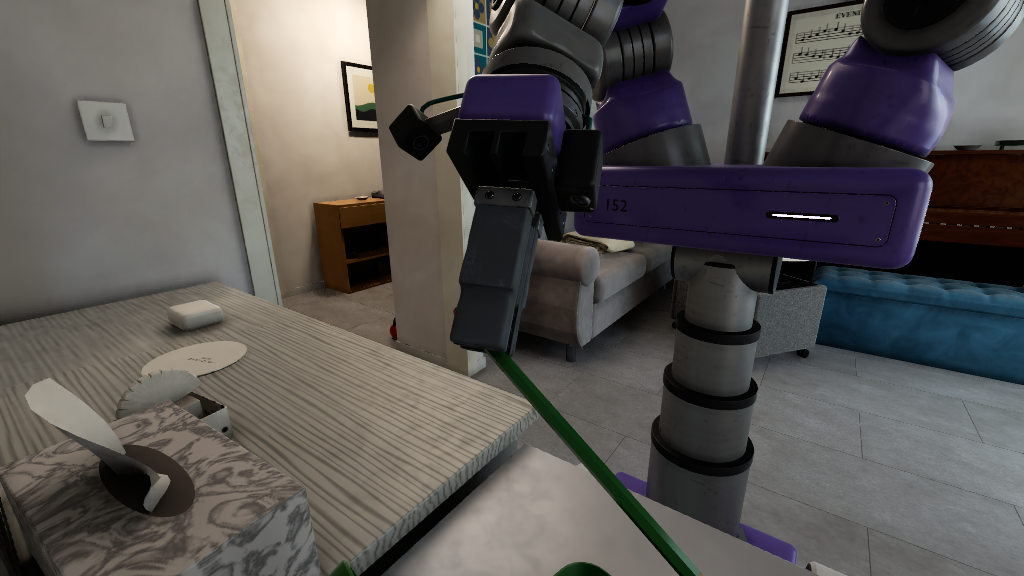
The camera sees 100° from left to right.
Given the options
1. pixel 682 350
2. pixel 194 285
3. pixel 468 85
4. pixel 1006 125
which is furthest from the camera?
pixel 1006 125

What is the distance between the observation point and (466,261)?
0.720 ft

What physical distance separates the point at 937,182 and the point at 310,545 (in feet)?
10.451

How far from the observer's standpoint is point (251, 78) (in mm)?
2914

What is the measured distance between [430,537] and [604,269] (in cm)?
203.7

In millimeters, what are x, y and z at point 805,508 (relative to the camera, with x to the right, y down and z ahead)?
(901, 677, 1318)

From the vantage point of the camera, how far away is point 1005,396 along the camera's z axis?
6.275 feet

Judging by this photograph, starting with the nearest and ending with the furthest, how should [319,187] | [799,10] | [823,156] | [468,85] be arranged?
[468,85]
[823,156]
[799,10]
[319,187]

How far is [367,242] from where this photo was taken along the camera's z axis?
3732mm

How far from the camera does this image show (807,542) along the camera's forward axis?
1.202m

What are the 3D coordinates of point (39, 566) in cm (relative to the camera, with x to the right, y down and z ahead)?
(-37.6, 22.2, 34.2)

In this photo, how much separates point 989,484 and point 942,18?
5.823ft

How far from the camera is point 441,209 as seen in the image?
6.370ft

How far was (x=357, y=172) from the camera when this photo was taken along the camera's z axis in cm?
367.7

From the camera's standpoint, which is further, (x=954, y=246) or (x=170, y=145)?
(x=954, y=246)

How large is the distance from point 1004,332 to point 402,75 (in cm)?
300.4

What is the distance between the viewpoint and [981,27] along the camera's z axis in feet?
1.319

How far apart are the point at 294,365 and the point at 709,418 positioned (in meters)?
0.650

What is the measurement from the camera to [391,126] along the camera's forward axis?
293mm

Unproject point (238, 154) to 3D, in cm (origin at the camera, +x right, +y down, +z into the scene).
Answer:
(-72.7, -35.5, 114.1)

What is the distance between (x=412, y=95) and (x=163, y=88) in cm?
104.0

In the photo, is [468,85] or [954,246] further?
[954,246]

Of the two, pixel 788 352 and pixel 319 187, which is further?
pixel 319 187
